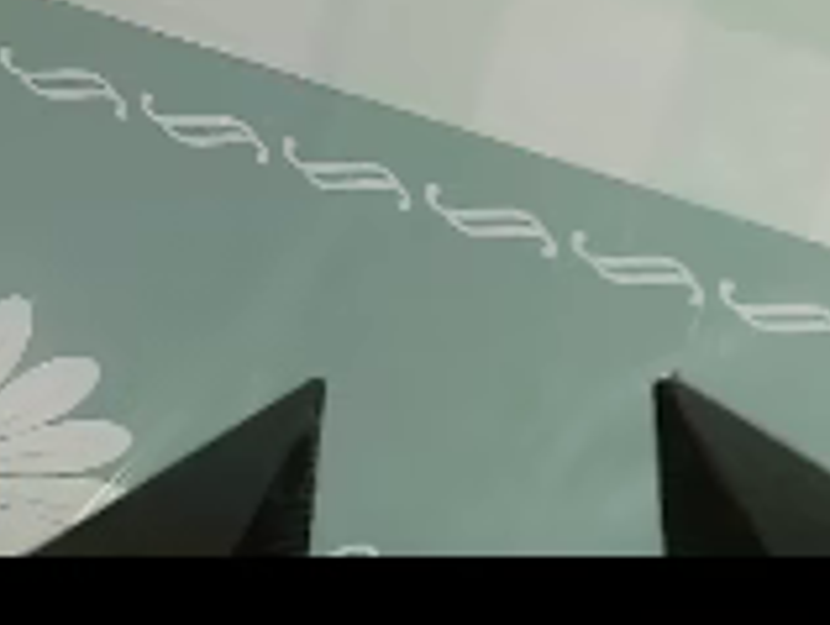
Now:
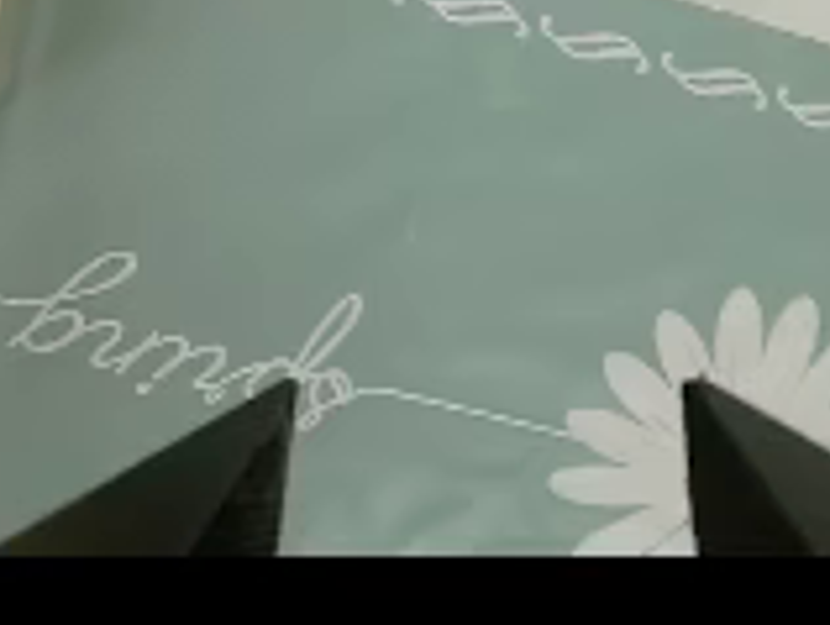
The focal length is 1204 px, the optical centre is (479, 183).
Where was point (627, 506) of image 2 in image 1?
out of view
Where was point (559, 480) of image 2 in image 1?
out of view
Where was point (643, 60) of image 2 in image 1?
out of view
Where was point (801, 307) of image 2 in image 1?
out of view
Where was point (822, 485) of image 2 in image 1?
on the gripper
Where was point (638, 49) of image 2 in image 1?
out of view
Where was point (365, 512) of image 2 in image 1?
out of view
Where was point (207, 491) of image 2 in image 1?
on the gripper
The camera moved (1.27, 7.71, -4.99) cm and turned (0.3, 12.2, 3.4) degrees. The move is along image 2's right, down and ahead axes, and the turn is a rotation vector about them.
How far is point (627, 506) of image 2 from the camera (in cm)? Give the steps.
Same point in image 1: out of view, so can't triangulate
Estimated depth ≈ 37.8 cm
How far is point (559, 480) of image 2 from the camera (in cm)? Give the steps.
Same point in image 1: out of view, so can't triangulate
Estimated depth ≈ 37.4 cm
